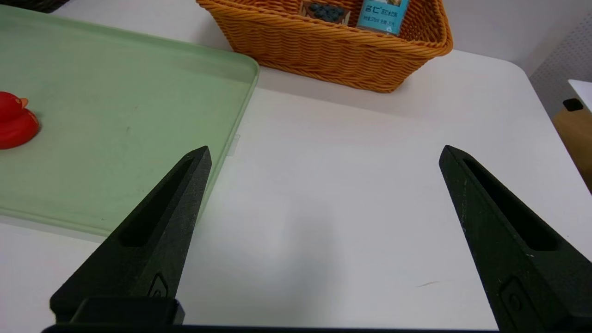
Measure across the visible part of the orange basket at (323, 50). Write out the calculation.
True size ≈ 25.9 cm
Edge pixels: (231, 46), (452, 46)
Apparent size = 452 - 231 = 221 px
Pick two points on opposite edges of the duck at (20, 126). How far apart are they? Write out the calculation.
True size ≈ 4.2 cm
Edge pixels: (20, 98), (20, 145)
Apparent size = 145 - 98 = 47 px
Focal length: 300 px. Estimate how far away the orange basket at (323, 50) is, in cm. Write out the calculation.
Distance = focal length · true size / apparent size = 300 · 25.9 / 221 = 35.2 cm
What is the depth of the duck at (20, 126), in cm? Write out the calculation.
Distance = focal length · true size / apparent size = 300 · 4.2 / 47 = 26.8 cm
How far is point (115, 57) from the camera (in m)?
0.371
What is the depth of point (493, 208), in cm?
9.1
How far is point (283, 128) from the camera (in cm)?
33.5
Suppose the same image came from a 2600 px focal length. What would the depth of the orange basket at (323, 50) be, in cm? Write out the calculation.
Distance = focal length · true size / apparent size = 2600 · 25.9 / 221 = 304.7 cm
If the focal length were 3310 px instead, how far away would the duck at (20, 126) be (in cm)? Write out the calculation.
Distance = focal length · true size / apparent size = 3310 · 4.2 / 47 = 295.8 cm
